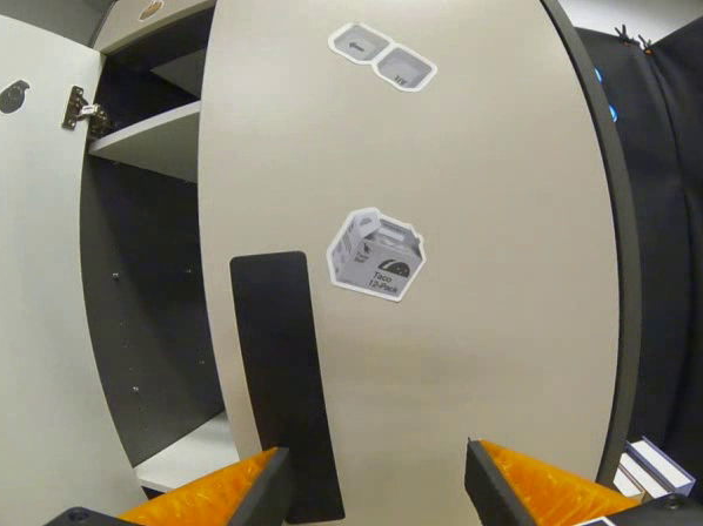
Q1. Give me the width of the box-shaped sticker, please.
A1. Approx. 5.1 centimeters

